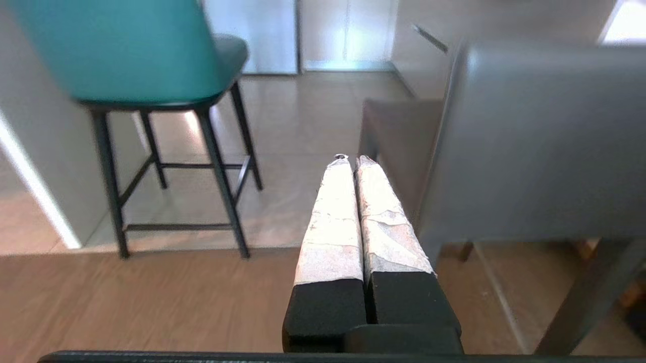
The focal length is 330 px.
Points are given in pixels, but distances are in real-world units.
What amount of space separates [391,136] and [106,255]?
1031mm

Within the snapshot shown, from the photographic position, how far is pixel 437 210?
1.346 feet

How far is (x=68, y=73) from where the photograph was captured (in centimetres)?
68.3

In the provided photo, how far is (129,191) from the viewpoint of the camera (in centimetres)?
105.0

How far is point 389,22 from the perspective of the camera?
2.42 m

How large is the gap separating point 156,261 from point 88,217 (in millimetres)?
313

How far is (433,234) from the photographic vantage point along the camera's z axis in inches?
17.11

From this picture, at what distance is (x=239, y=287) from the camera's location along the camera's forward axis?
1009 millimetres

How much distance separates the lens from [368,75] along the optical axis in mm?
2532

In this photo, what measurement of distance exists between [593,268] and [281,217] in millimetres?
947

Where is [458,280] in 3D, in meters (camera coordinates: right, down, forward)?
(0.429, 0.308, 1.062)

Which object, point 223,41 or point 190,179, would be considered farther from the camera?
point 190,179

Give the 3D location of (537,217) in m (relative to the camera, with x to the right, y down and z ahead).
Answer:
(0.276, 0.041, 0.425)

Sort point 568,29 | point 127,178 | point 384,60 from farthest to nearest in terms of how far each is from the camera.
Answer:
point 384,60 > point 127,178 > point 568,29

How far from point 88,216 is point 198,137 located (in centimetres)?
70.7

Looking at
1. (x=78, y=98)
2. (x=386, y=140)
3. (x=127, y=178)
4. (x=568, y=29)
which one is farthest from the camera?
(x=127, y=178)

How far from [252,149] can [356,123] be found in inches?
33.49

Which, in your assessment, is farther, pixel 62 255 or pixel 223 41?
pixel 62 255

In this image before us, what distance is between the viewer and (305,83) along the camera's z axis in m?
2.37

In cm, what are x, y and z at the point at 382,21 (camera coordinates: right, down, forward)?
(41.3, -121.4, 241.1)

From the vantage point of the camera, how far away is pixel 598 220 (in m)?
0.44

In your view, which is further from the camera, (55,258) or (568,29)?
(55,258)

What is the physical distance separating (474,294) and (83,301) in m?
1.18
